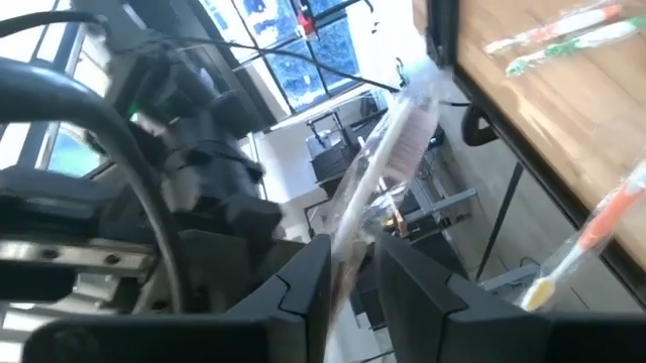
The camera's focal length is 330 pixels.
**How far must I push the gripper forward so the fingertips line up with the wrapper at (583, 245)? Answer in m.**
0.118 m

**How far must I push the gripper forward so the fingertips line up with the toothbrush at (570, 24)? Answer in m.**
0.253 m

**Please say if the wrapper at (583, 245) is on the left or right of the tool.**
right

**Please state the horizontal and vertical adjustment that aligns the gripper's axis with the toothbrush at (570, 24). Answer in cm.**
22.8 cm to the right; 9.4 cm up

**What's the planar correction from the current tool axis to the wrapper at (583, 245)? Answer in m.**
0.185 m to the right; 0.071 m down

